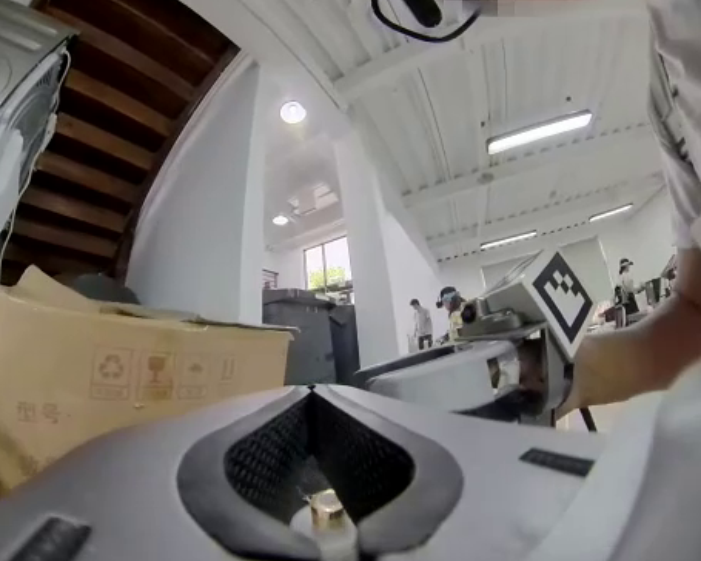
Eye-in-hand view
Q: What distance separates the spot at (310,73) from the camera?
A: 46.3 in
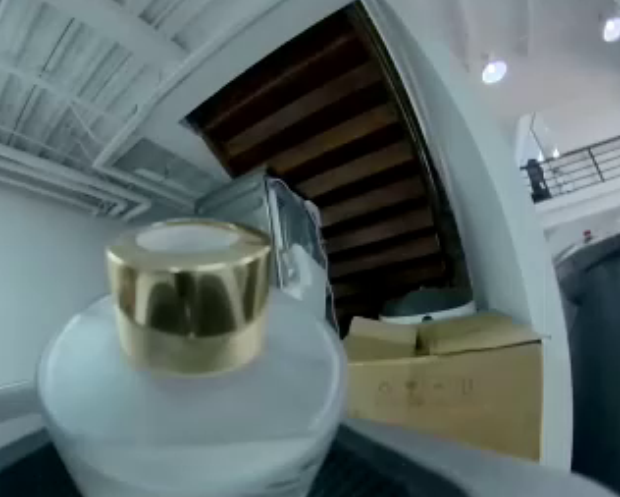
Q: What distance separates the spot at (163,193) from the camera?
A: 97.3 in
